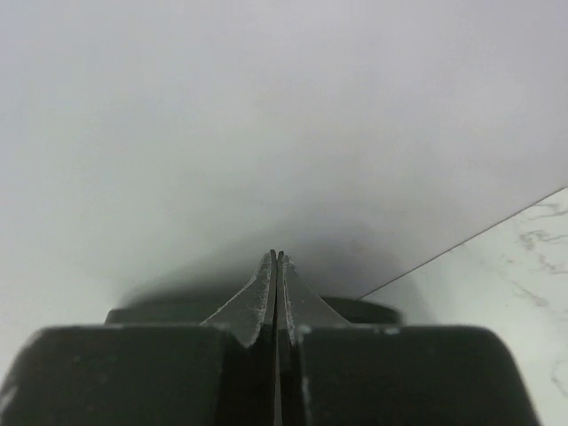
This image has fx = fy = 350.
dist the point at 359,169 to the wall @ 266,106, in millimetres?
About 72 mm
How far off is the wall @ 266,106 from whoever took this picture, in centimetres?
About 15.2 cm
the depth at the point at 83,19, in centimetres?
About 11.0 cm
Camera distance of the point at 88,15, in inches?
About 4.3 in
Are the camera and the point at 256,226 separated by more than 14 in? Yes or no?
No
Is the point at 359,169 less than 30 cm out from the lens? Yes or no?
Yes
